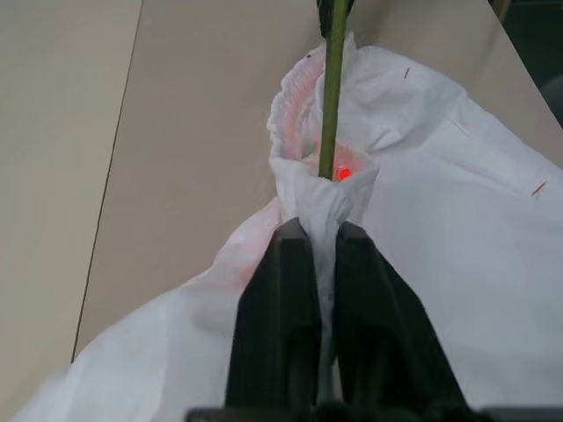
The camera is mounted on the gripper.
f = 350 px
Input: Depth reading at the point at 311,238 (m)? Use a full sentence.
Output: As far as I can tell, the point at 311,238 is 0.076 m from the camera.
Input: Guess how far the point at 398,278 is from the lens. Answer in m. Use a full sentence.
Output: Seen from the camera, the point at 398,278 lies at a depth of 0.069 m.
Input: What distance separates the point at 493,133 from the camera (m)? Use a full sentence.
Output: The distance from the camera to the point at 493,133 is 0.235 m.
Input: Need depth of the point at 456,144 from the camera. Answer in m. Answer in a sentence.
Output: The distance from the camera to the point at 456,144 comes out to 0.231 m.
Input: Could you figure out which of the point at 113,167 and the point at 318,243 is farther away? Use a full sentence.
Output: Between the point at 113,167 and the point at 318,243, the object deeper in the scene is the point at 113,167.
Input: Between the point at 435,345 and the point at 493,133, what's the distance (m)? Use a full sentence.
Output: From the point at 435,345 to the point at 493,133 it is 0.223 m.
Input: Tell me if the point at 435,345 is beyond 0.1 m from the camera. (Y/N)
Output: N
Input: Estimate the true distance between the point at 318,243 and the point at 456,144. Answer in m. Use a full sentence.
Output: As the crow flies, the point at 318,243 to the point at 456,144 is 0.197 m.
